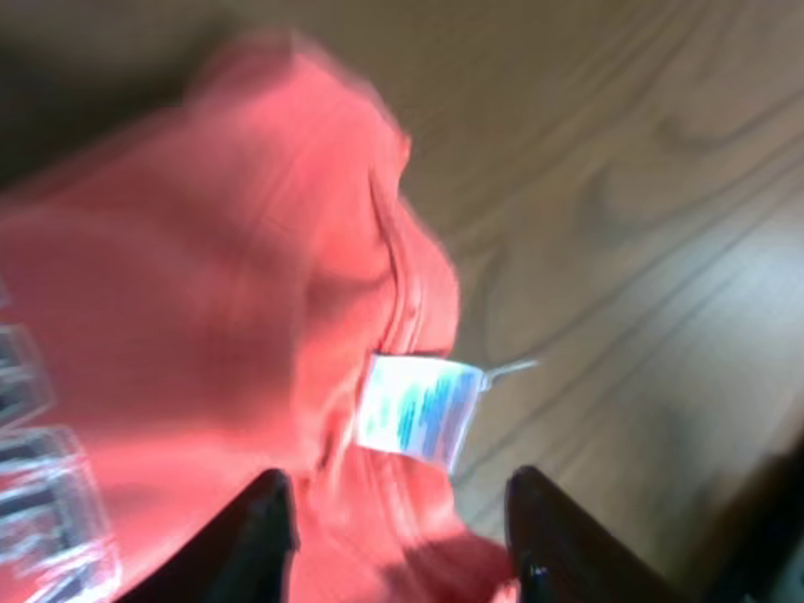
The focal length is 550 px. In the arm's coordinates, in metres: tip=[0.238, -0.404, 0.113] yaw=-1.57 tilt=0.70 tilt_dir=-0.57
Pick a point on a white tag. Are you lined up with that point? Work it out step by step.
White tag: pixel (421, 391)
Going straight down, the gripper lands at: (268, 428)
Gap right in the image ~ 0.056 m
Gap up in the image ~ 0.013 m
Image right, in the arm's axes = (cos(yaw), sin(yaw)) = (cos(-1.57), sin(-1.57)) = (0.001, -1.000)
Image up, in the arm's axes = (-sin(yaw), cos(yaw)) = (1.000, 0.001)
Move = gap right * image right + gap up * image up = 0.056 * (0.001, -1.000) + 0.013 * (1.000, 0.001) = (0.013, -0.056) m
Target = tip + move = (0.238, -0.404) + (0.013, -0.056) = (0.251, -0.460) m
Length of the move = sqrt(0.013**2 + (-0.056)**2) = 0.057 m
Lined up (within 0.02 m)? 0.057 >= 0.02, so no
